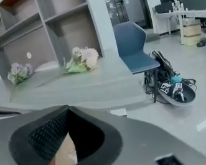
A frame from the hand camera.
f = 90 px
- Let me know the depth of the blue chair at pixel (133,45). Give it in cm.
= 115.9
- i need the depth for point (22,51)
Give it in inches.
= 21.2
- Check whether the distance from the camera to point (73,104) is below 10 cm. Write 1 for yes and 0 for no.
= 0
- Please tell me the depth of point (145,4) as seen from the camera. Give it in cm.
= 261.5
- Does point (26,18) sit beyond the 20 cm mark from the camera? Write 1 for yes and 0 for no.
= 1
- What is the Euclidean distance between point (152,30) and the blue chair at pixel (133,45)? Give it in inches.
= 105.7
